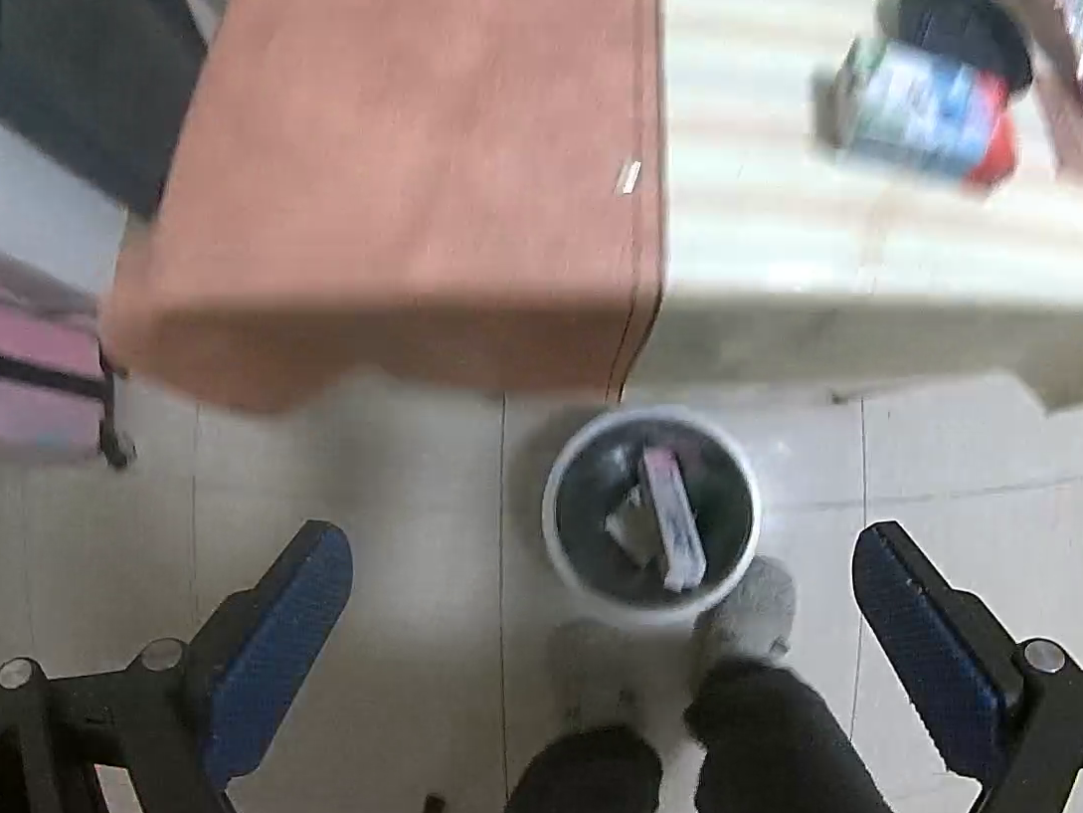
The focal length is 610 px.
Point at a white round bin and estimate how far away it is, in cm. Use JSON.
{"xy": [575, 566], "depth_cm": 65.0}
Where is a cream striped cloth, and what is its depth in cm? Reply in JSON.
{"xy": [791, 170], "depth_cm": 24.7}
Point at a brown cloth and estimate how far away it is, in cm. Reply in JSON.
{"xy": [436, 50], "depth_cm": 26.4}
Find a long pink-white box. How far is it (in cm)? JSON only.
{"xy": [675, 518], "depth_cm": 70.3}
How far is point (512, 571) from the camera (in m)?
0.864
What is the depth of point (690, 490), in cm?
78.1
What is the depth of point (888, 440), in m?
0.915
